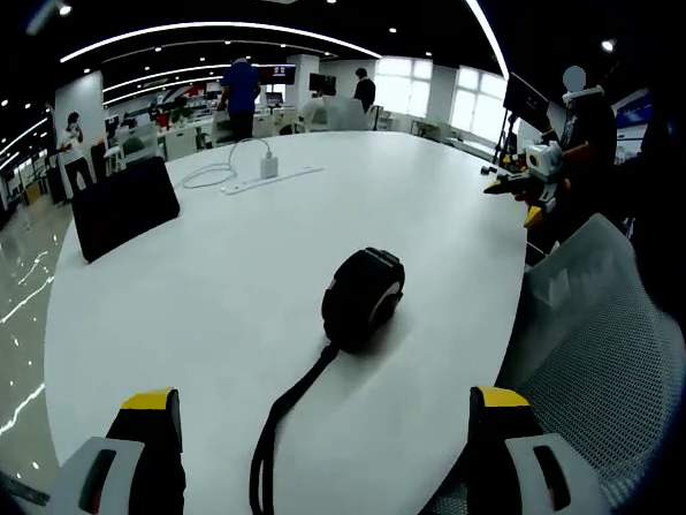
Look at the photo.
Which one's further back, the spot at pixel (x=218, y=192) or the tape measure at (x=365, y=297)?
Answer: the spot at pixel (x=218, y=192)
Could you check if the spot at pixel (x=286, y=76) is closer to the camera than 8.3m? True or false?
Answer: true
What distance is the spot at pixel (x=267, y=133) from the camera at? (in m)
Answer: 3.33m
